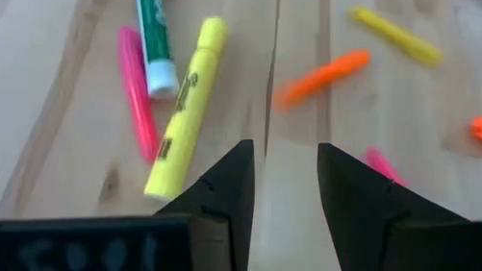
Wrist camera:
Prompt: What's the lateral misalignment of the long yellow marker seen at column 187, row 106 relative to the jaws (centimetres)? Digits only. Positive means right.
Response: -5.3

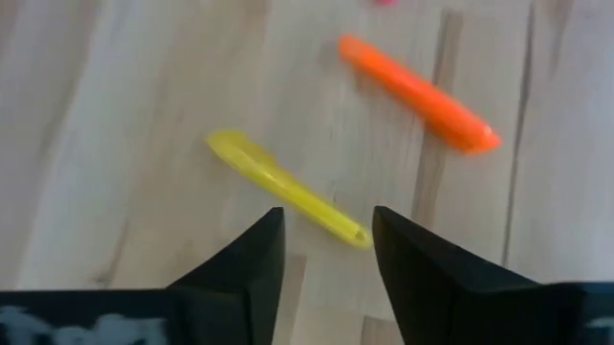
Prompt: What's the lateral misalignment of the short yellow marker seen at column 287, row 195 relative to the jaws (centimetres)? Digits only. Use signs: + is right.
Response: -1.9

